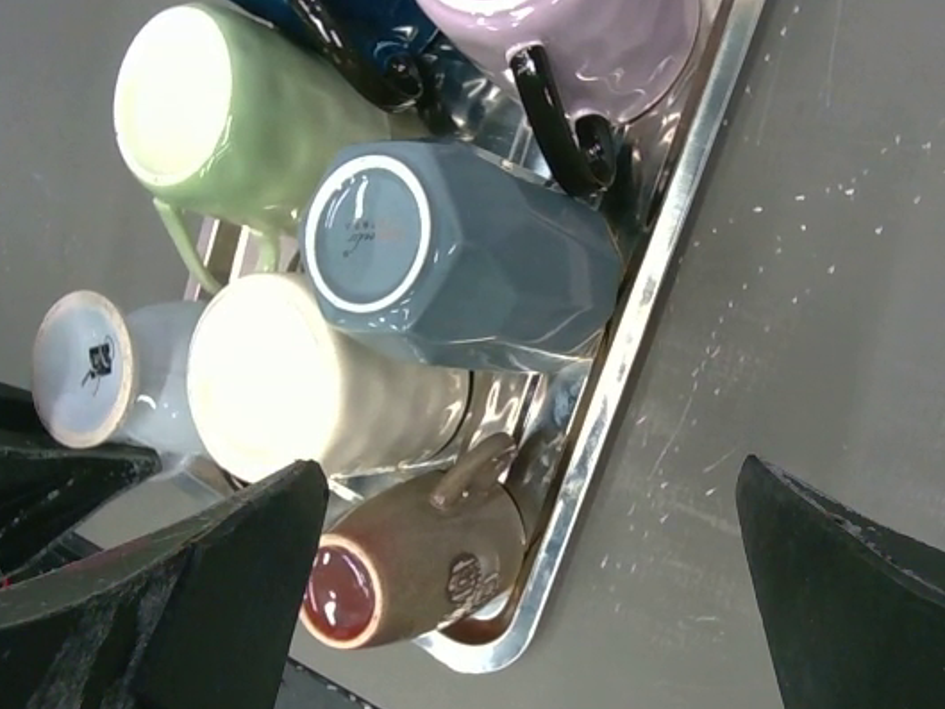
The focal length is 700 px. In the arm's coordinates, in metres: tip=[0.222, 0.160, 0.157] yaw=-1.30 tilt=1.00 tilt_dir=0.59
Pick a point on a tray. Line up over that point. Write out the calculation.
Tray: at (558, 415)
Going straight down, the gripper lands at: (692, 448)
Offset right in the image ≈ -0.058 m
Offset up in the image ≈ 0.014 m
Image right, in the arm's axes = (cos(yaw), sin(yaw)) = (cos(-1.30), sin(-1.30)) = (0.267, -0.964)
Image up, in the arm's axes = (-sin(yaw), cos(yaw)) = (0.964, 0.267)
Move = offset right × image right + offset up × image up = -0.058 × (0.267, -0.964) + 0.014 × (0.964, 0.267) = (-0.002, 0.060) m
Goal = tip + move = (0.222, 0.160) + (-0.002, 0.060) = (0.220, 0.220) m
Length of the move = √((-0.002)² + 0.060²) = 0.060 m
Lined up to begin with (within 0.02 m)? 0.060 ≥ 0.02, so no
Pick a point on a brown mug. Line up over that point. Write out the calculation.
Brown mug: at (431, 549)
Going straight down, the gripper lands at: (692, 448)
Offset right in the image ≈ -0.084 m
Offset up in the image ≈ -0.037 m
Image right, in the arm's axes = (cos(yaw), sin(yaw)) = (cos(-1.30), sin(-1.30)) = (0.267, -0.964)
Image up, in the arm's axes = (-sin(yaw), cos(yaw)) = (0.964, 0.267)
Move = offset right × image right + offset up × image up = -0.084 × (0.267, -0.964) + (-0.037) × (0.964, 0.267) = (-0.058, 0.071) m
Goal = tip + move = (0.222, 0.160) + (-0.058, 0.071) = (0.164, 0.231) m
Length of the move = √((-0.058)² + 0.071²) = 0.092 m
Lined up to begin with (within 0.02 m)? 0.092 ≥ 0.02, so no
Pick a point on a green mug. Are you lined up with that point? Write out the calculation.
Green mug: at (233, 116)
Going straight down, the gripper lands at: (692, 448)
Offset right in the image ≈ -0.156 m
Offset up in the image ≈ 0.127 m
Image right, in the arm's axes = (cos(yaw), sin(yaw)) = (cos(-1.30), sin(-1.30)) = (0.267, -0.964)
Image up, in the arm's axes = (-sin(yaw), cos(yaw)) = (0.964, 0.267)
Move = offset right × image right + offset up × image up = -0.156 × (0.267, -0.964) + 0.127 × (0.964, 0.267) = (0.081, 0.184) m
Goal = tip + move = (0.222, 0.160) + (0.081, 0.184) = (0.303, 0.344) m
Length of the move = √(0.081² + 0.184²) = 0.201 m
Lined up (within 0.02 m)? 0.201 ≥ 0.02, so no
